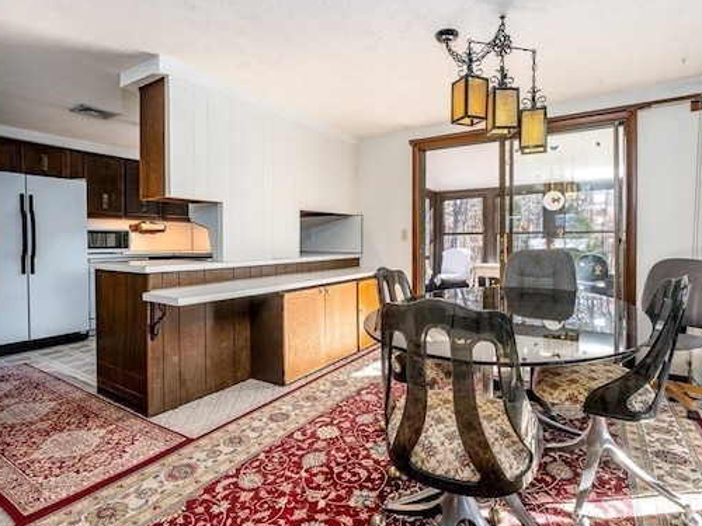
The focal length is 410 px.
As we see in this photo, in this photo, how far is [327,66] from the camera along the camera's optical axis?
2934 millimetres

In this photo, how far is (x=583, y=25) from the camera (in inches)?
88.5

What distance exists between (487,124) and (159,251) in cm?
522

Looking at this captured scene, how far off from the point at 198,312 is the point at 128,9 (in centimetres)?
189

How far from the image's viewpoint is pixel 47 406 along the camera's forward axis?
3.00 metres

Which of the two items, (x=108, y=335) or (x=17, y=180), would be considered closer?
(x=108, y=335)

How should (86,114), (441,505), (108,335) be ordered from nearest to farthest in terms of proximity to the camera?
1. (441,505)
2. (108,335)
3. (86,114)

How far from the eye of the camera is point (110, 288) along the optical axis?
10.2 feet

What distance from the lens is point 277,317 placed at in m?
3.23

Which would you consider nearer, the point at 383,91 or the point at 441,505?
the point at 441,505

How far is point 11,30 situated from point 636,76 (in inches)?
164

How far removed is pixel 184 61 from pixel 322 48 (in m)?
0.99

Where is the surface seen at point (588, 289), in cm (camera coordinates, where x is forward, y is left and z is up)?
(366, -222, -25)

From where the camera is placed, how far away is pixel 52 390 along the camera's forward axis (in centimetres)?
330

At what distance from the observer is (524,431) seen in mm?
1236

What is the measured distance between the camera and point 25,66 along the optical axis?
10.1 feet

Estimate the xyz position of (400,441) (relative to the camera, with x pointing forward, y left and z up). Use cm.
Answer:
(131, -16, -56)

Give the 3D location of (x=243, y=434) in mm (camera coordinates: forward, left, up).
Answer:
(2451, 603, -977)

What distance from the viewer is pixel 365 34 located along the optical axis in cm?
244

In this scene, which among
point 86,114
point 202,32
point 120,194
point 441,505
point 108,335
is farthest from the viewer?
point 120,194

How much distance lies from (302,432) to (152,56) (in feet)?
8.63

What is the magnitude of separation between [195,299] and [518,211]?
2.95 metres

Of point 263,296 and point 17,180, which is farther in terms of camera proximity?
point 17,180
